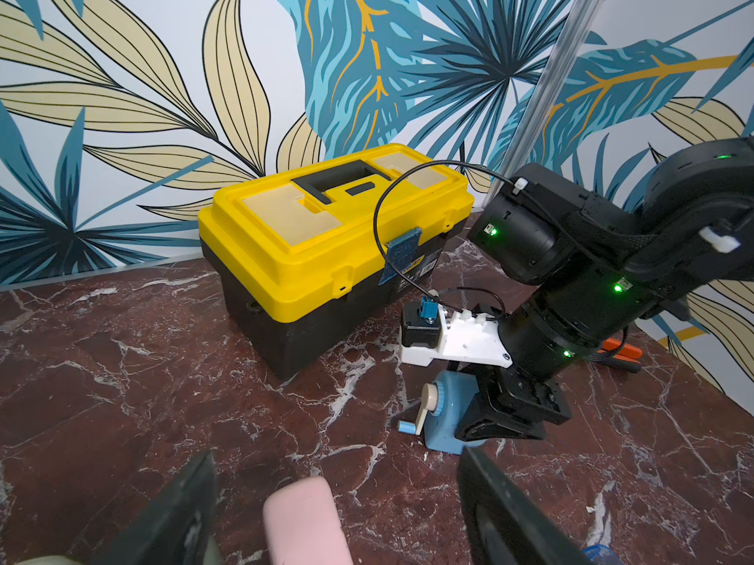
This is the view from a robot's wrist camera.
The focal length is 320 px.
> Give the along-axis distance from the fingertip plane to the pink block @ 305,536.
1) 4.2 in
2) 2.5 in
2
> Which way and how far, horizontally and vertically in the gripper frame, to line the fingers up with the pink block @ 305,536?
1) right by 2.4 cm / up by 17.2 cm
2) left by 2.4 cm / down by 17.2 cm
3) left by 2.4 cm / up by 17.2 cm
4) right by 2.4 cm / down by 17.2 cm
2
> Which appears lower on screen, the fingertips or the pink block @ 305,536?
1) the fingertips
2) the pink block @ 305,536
2
